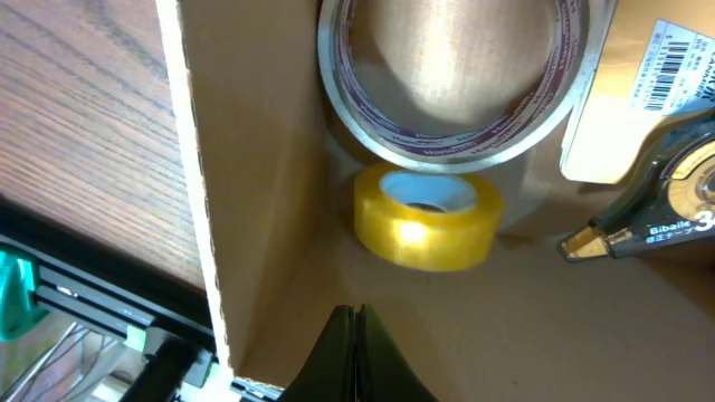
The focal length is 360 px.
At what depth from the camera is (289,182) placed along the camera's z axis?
121 mm

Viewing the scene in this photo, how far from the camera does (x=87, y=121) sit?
7.50 inches

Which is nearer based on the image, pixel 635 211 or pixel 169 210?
pixel 635 211

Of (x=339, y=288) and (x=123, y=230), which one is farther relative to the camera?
(x=123, y=230)

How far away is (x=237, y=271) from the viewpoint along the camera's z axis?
0.093m

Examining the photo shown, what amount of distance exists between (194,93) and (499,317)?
0.394 feet

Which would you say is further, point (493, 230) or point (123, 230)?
point (123, 230)

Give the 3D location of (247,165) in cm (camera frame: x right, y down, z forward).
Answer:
(-2.6, -0.8, 8.8)

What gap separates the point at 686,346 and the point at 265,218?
14.9cm

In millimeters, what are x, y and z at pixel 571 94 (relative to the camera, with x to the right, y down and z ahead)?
(71, -34, 117)

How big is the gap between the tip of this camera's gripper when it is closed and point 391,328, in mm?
30

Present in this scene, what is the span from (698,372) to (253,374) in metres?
0.141

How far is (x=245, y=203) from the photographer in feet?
0.299

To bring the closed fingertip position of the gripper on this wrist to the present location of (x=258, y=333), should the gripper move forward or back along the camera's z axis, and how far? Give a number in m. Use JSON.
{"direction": "forward", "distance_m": 0.019}

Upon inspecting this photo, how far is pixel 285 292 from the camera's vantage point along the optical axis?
131 millimetres

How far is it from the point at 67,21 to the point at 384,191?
0.165m

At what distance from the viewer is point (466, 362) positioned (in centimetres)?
11.3

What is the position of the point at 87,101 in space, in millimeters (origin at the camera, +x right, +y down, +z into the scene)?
(-137, -50, 184)

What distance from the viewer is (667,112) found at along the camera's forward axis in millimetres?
119

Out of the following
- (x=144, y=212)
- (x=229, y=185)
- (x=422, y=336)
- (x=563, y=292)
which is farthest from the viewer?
(x=144, y=212)

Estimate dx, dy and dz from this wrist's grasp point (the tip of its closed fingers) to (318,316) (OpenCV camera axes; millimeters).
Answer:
(-12, 5, 29)

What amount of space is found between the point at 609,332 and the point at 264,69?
5.61 inches

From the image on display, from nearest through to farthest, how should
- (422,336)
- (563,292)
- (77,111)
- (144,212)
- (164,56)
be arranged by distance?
(422,336) < (563,292) < (164,56) < (77,111) < (144,212)

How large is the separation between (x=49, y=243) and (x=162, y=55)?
15.6cm

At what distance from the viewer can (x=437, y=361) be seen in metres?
0.113

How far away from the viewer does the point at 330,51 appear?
126 millimetres

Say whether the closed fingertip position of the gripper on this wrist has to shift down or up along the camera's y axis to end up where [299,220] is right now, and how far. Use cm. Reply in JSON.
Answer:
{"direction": "up", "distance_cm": 2.7}
